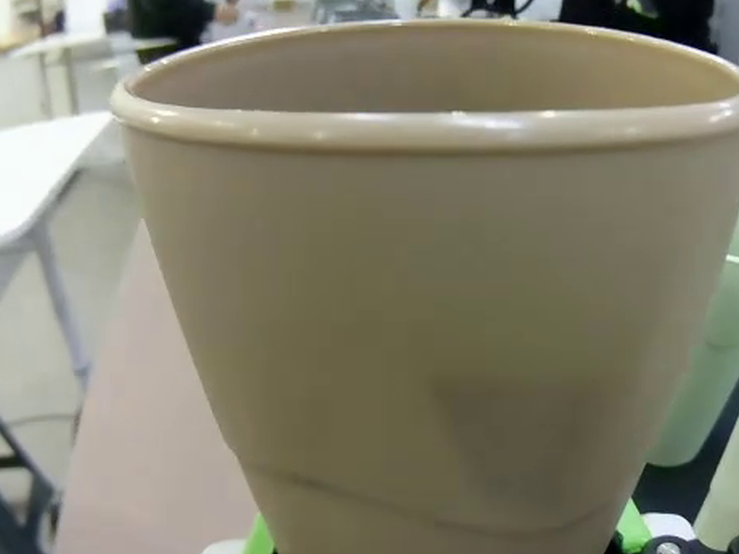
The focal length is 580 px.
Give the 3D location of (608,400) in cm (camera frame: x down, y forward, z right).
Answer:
(1.4, 6.1, 2.7)

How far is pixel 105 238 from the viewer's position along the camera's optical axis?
100.84 inches

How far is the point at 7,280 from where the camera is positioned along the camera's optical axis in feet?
7.415

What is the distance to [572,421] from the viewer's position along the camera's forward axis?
62 millimetres

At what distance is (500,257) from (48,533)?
1.501 metres

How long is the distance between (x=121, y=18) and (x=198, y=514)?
2.912 metres

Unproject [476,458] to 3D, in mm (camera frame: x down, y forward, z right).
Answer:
(20, 63, 12)

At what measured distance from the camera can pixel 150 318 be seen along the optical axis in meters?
0.484

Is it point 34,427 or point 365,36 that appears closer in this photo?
point 365,36

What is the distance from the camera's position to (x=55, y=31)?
3249 millimetres

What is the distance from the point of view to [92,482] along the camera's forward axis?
333 millimetres

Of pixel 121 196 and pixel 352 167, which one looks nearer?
pixel 352 167

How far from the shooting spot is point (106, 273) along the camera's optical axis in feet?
7.538

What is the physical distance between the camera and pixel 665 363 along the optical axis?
6.3 centimetres

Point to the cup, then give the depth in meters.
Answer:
(440, 301), 0.052 meters

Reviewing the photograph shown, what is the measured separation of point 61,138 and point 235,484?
92.0 cm

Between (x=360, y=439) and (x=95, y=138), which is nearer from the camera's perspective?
(x=360, y=439)

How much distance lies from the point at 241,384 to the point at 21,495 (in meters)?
1.575
